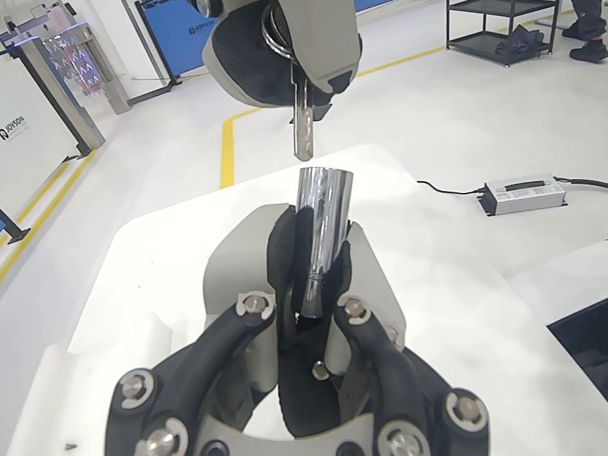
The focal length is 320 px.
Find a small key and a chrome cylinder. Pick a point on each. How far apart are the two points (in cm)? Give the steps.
Small key: at (301, 120), depth ~ 12.4 cm
Chrome cylinder: at (322, 189), depth ~ 11.7 cm
Gap in the image plane ~ 2.9 cm
Depth gap = 12.4 - 11.7 = 0.7 cm
Distance = sqrt(gap in the image plane**2 + depth gap**2) = sqrt(2.9**2 + 0.7**2) = 3.0 cm
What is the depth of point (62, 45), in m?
3.726
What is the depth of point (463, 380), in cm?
29.7
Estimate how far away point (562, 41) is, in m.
2.272
